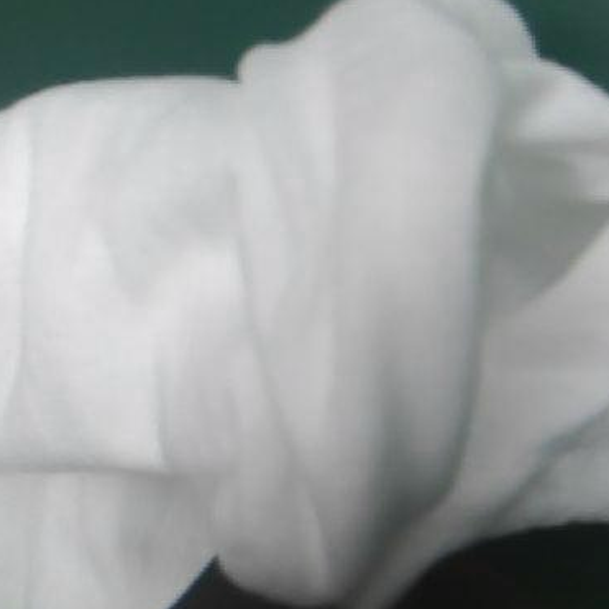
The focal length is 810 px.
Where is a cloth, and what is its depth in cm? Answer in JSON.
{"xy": [301, 271], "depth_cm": 9.3}
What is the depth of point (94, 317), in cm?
11.3
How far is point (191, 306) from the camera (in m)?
0.11
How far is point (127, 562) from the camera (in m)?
0.13
